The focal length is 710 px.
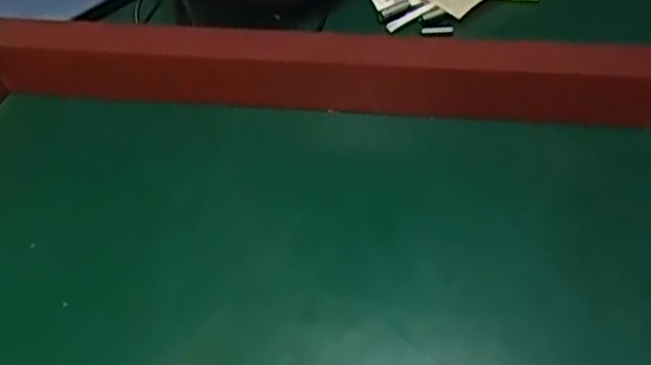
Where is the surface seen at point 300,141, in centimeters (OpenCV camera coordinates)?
(-1.6, -2.6, 45.0)

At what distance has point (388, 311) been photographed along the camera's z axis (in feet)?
1.65

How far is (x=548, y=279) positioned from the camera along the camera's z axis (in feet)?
1.43

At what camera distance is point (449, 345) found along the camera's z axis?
50.1cm

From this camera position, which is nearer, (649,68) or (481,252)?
(649,68)

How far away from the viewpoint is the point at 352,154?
0.44 meters

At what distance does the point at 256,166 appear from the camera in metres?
0.47

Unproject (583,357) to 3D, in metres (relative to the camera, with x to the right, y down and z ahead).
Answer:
(0.170, 0.115, 0.465)

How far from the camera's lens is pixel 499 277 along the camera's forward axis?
452 mm

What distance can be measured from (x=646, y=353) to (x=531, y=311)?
0.07 m

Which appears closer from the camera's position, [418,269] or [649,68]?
[649,68]

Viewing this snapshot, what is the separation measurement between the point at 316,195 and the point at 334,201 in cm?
1.3

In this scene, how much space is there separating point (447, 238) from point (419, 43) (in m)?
0.12

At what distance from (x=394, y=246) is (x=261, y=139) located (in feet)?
0.37

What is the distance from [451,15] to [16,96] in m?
0.27

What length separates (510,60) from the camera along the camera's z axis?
37.1 cm

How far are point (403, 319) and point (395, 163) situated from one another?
130 mm

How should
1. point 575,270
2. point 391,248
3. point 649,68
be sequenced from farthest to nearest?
point 391,248, point 575,270, point 649,68

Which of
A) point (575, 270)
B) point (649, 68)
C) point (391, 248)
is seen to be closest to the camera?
point (649, 68)

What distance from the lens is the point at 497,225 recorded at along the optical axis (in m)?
0.42

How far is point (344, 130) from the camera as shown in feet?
1.41

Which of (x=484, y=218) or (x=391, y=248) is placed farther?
(x=391, y=248)

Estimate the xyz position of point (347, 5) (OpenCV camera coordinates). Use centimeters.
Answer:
(1.5, -12.0, 48.3)
